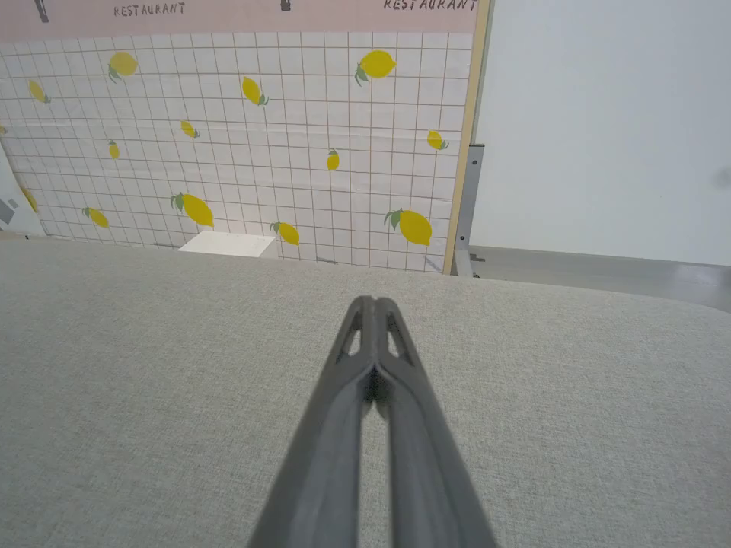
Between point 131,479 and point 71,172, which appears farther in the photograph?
point 71,172

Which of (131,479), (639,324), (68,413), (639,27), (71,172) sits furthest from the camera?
(71,172)

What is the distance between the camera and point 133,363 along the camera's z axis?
305mm

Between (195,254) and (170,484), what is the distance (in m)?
0.324

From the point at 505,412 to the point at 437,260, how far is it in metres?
0.716

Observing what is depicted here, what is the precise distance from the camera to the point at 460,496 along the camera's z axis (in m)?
0.055

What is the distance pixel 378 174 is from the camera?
88.3 centimetres

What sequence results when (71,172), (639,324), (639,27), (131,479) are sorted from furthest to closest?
(71,172) → (639,27) → (639,324) → (131,479)

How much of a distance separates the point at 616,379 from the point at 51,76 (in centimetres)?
128.1

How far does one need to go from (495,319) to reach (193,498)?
0.934ft

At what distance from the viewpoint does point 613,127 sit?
2.927 ft

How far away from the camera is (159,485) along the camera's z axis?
22.2 cm

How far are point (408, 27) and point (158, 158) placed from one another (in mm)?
693

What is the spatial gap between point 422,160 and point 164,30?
24.95 inches

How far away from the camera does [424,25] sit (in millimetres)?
721

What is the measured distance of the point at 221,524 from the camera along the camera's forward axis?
0.205 m

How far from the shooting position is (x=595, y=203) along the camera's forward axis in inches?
39.05

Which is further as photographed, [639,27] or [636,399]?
[639,27]

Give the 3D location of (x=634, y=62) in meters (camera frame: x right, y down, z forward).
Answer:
(0.596, -0.470, 0.819)

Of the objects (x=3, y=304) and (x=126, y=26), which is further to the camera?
(x=126, y=26)

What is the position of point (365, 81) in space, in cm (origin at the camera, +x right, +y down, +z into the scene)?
(0.1, -40.6, 78.8)

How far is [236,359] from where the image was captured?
31.0 cm

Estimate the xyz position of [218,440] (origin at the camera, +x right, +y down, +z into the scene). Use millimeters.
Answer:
(-97, 110, 247)
